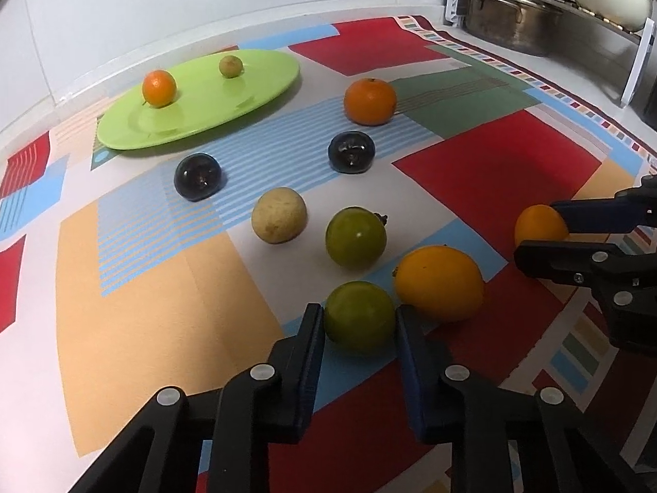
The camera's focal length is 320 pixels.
Q1. Someone named the side of the tan fruit at (279, 214) that the larger yellow-orange fruit at (439, 283) is on and got it wrong. Which side did they name, right or left?
A1. Left.

Q2. Is the larger yellow-orange fruit at (439, 283) neither left of the centre nor in the exact middle of the photo?
A2. Yes.

Q3. If this photo were converted to a disparity image with closer points shown lighter, which would be darker, the larger yellow-orange fruit at (439, 283) or the small green fruit at (230, 66)?
A3. The small green fruit.

